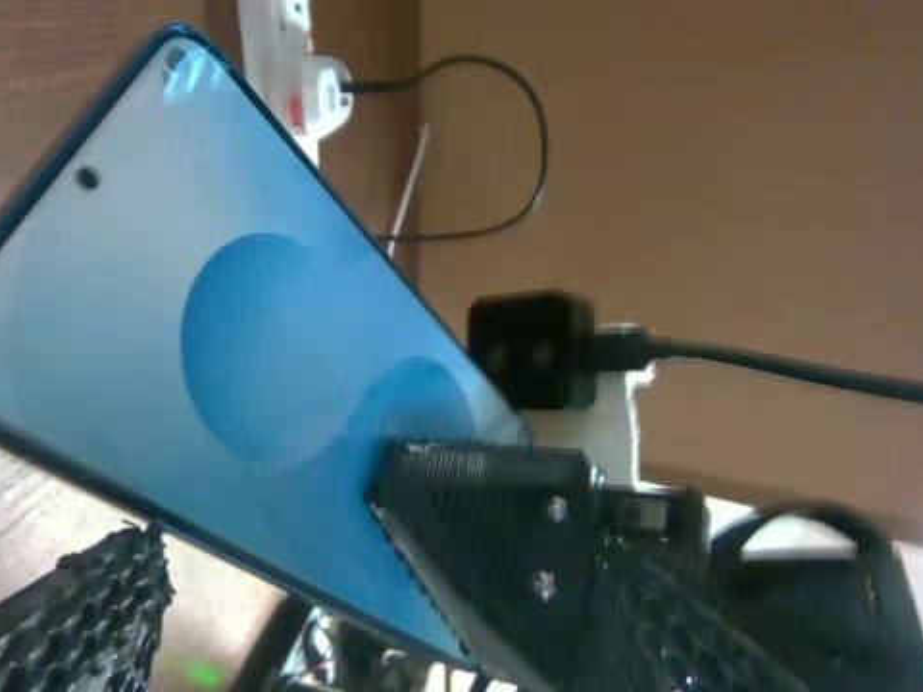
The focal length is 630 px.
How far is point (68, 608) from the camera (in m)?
0.073
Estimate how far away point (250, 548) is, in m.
0.113
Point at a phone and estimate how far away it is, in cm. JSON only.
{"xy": [174, 333], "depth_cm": 10.1}
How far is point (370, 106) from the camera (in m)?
0.624
